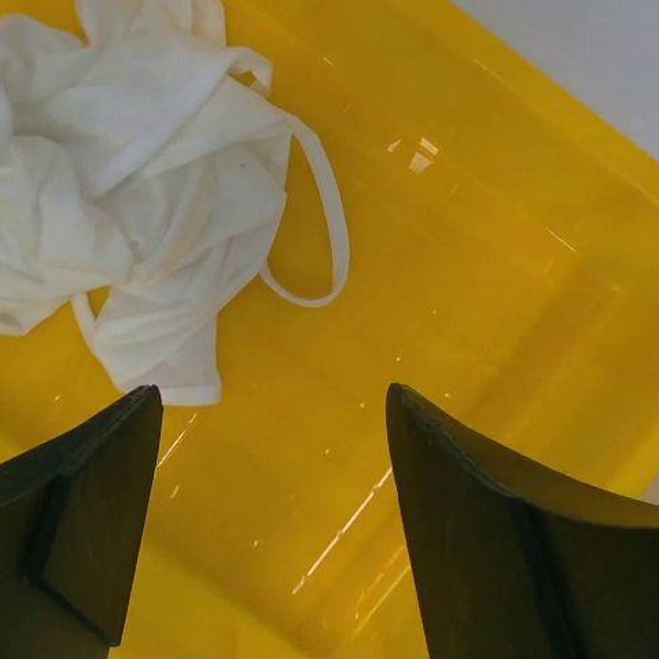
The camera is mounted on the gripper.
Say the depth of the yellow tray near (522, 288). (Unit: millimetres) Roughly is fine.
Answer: 232
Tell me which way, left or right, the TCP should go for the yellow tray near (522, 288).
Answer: right
